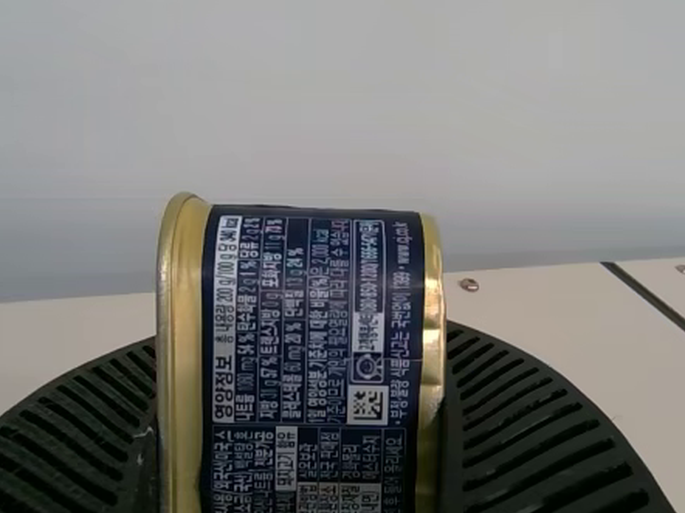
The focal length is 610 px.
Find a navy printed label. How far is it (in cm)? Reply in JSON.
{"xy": [310, 292], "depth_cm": 9.9}
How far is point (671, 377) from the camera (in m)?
0.41
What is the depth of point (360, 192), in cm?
42.9
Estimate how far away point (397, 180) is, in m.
0.44
